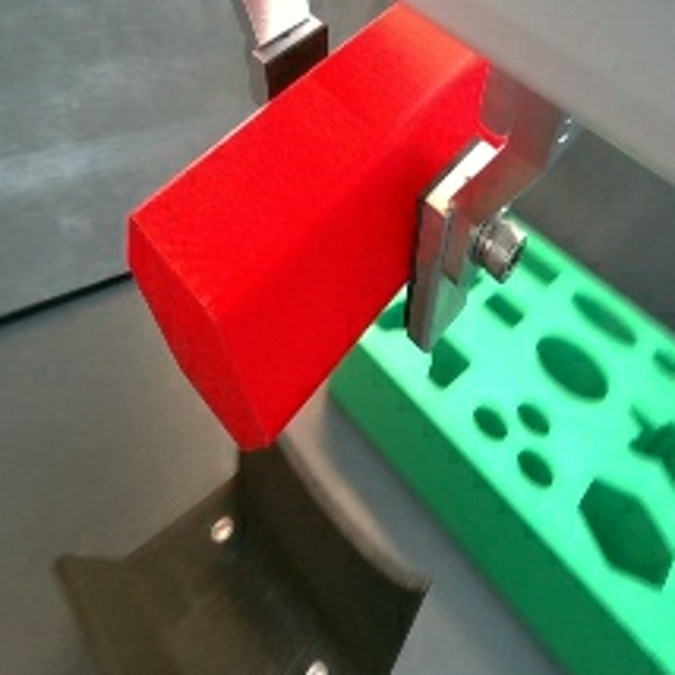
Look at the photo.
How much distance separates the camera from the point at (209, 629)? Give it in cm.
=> Depth: 23.6 cm.
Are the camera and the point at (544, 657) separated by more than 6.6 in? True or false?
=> true
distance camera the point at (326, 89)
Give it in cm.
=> Approximately 13.4 cm.
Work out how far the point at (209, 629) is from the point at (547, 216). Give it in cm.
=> About 47.8 cm, straight-line.
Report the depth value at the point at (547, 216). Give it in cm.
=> It's roughly 54.8 cm from the lens.
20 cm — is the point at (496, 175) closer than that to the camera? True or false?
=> true
